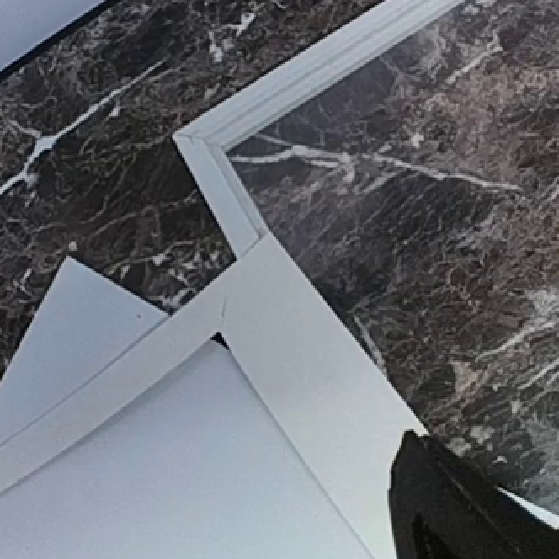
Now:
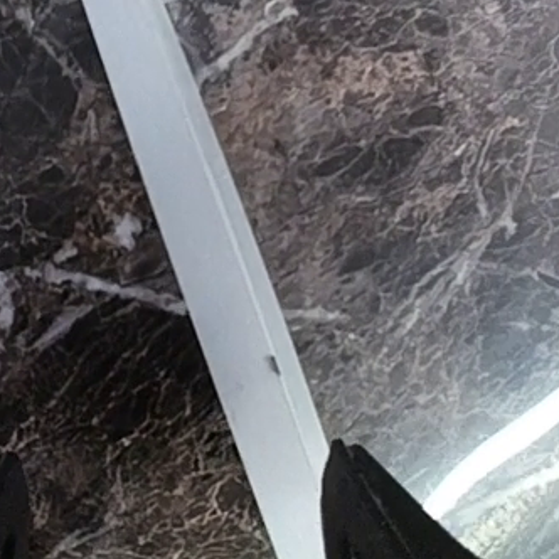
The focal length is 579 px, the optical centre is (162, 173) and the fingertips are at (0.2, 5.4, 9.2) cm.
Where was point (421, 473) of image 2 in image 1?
out of view
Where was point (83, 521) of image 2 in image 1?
[374, 288]
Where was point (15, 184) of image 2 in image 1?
[361, 115]
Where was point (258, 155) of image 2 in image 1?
[481, 111]
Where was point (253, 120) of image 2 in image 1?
[479, 95]
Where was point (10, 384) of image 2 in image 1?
[347, 210]
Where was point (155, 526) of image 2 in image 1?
[414, 292]
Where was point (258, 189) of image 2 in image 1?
[480, 126]
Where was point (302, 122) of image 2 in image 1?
[502, 98]
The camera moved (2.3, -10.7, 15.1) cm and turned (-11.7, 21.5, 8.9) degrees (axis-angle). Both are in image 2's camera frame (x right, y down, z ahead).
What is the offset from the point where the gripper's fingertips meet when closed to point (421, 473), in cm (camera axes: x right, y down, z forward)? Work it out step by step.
In image 1: out of view, so can't triangulate
Estimated depth: about 13.2 cm
Right of the camera: about 7.1 cm
Down from the camera: about 8.2 cm
From the fingertips = (right, down, depth) - fingertips = (7.1, 8.2, 13.2) - (0.2, 5.4, 9.2) = (6.9, 2.8, 4.0) cm
Would the fingertips close on that exact spot? no
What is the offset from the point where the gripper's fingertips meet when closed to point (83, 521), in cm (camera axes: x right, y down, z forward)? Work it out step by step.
In image 1: (374, 288)
Lens distortion: too large to triangulate
Estimated depth: about 14.0 cm
Right of the camera: about -2.2 cm
Down from the camera: about 9.7 cm
From the fingertips = (right, down, depth) - fingertips = (-2.2, 9.7, 14.0) - (0.2, 5.4, 9.2) = (-2.4, 4.3, 4.8) cm
Would the fingertips close on that exact spot? no
